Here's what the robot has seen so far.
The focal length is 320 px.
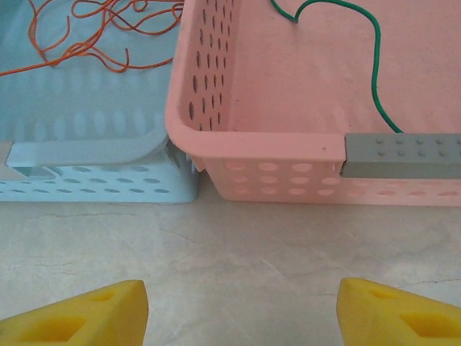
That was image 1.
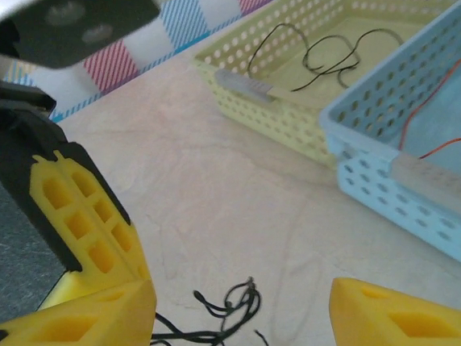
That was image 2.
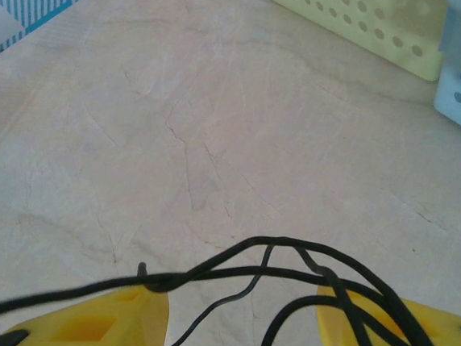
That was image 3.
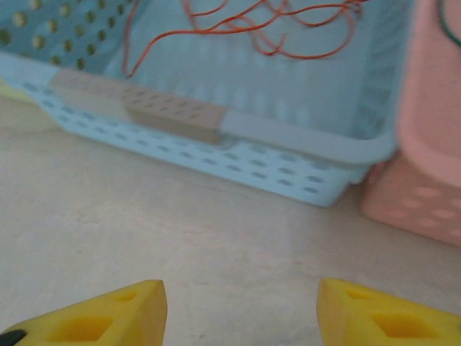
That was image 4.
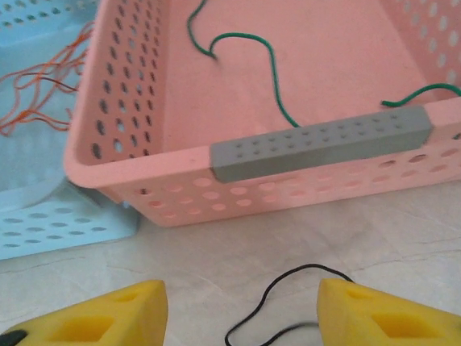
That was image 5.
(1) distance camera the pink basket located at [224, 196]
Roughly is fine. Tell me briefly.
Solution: Roughly 17 cm from the viewpoint.
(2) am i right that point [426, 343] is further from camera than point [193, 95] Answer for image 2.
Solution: No.
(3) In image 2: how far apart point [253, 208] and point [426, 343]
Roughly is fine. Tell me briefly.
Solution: I'd say 24 cm.
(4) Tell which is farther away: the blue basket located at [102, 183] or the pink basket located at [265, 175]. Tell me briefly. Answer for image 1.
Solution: The blue basket is the farther one.
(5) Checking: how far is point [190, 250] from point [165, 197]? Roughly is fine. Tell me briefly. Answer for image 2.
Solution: About 8 cm apart.
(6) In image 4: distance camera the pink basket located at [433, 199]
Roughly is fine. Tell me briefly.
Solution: It's 13 cm away.
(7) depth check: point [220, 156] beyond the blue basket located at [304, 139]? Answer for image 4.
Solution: Yes.
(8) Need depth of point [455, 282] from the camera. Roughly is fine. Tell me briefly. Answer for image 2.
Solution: That's 20 cm.
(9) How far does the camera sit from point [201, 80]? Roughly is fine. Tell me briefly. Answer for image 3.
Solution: 29 cm from the camera.
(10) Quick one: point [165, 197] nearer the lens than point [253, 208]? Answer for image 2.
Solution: No.
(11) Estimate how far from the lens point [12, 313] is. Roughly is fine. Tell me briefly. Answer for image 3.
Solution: It's roughly 23 cm from the lens.
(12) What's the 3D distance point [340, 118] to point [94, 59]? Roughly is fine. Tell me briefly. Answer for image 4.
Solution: Straight line: 18 cm.
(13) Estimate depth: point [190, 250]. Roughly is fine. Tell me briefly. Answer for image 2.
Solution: Estimated at 28 cm.
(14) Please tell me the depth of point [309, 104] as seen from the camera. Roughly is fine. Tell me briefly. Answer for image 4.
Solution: Its depth is about 22 cm.
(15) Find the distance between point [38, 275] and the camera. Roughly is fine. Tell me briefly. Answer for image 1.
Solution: Close to 19 cm.
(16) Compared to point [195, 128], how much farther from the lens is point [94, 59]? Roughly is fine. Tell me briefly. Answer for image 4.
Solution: Point [94, 59] sits 11 cm further back.
